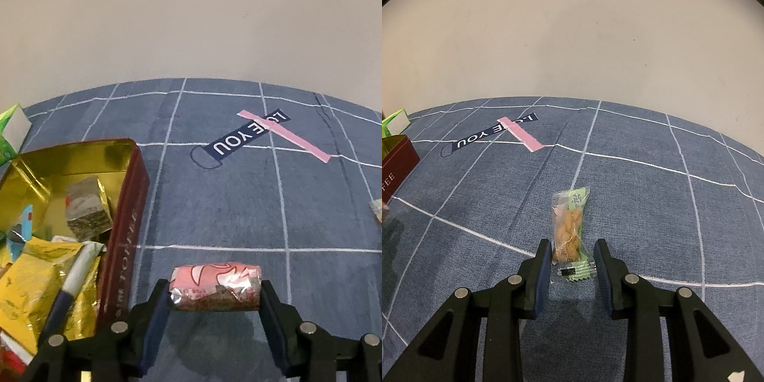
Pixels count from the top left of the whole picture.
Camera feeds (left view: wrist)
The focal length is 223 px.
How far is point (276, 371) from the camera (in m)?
0.139
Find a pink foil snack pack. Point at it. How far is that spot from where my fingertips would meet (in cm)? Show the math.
Where the fingertips would meet: at (213, 282), depth ~ 13.1 cm
Pink foil snack pack: at (216, 283), depth ~ 10.7 cm
Ahead = object depth - fingertip depth = 10.7 - 13.1 = -2.4 cm
Right of the fingertips ~ 0.1 cm
Down from the fingertips ~ -0.6 cm
Distance = sqrt(ahead**2 + right**2 + down**2) = sqrt((-2.4)**2 + 0.1**2 + (-0.6)**2) = 2.5 cm
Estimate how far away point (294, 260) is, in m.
0.181
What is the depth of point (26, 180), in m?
0.201
